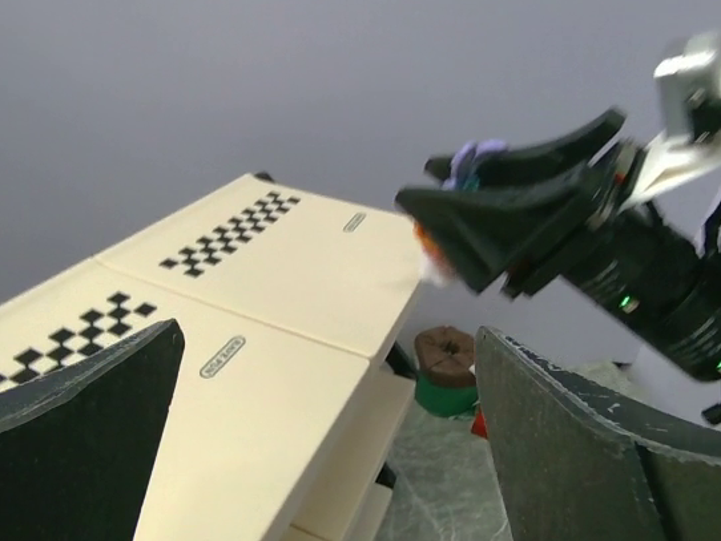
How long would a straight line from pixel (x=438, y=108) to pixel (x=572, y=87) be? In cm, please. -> 20
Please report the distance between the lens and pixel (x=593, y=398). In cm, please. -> 9
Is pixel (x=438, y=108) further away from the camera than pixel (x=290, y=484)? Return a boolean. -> true
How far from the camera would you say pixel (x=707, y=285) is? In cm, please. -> 28
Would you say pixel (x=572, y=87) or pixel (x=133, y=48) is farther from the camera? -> pixel (x=572, y=87)
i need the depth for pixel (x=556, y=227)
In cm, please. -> 26
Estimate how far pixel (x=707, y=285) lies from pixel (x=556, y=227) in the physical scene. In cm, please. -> 9
